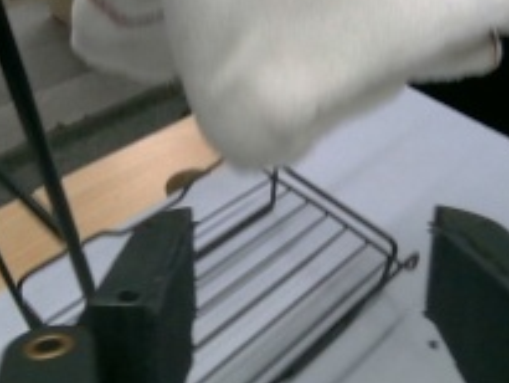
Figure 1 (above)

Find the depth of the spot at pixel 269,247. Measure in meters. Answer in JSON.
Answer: {"estimate_m": 0.398}
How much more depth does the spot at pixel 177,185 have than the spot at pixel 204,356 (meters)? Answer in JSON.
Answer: {"estimate_m": 0.133}
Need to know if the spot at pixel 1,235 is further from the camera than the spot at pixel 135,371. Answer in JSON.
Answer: {"estimate": true}
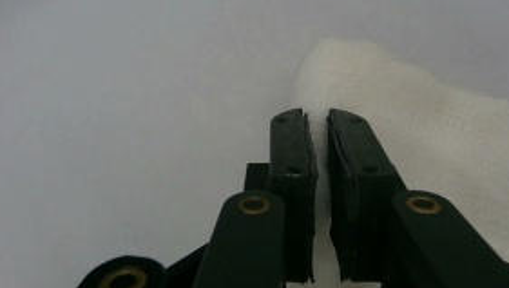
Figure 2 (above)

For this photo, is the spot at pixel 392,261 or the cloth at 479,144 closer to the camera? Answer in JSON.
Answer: {"estimate": "spot at pixel 392,261"}
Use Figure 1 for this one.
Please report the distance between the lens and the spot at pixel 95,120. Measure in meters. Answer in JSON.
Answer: {"estimate_m": 1.555}
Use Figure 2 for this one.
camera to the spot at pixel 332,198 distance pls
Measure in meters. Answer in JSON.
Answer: {"estimate_m": 0.091}
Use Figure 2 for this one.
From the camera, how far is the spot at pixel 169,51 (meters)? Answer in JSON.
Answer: {"estimate_m": 0.180}
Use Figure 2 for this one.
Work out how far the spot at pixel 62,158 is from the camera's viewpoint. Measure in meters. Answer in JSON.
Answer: {"estimate_m": 0.166}
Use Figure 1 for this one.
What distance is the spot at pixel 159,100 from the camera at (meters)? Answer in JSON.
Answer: {"estimate_m": 1.639}
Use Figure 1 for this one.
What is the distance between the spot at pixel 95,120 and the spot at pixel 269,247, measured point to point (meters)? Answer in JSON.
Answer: {"estimate_m": 1.270}
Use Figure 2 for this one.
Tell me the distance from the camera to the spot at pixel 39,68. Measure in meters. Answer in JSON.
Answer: {"estimate_m": 0.191}
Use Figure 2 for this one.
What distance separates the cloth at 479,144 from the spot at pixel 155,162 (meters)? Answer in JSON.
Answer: {"estimate_m": 0.113}
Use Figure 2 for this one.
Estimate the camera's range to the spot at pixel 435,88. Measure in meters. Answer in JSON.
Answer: {"estimate_m": 0.113}
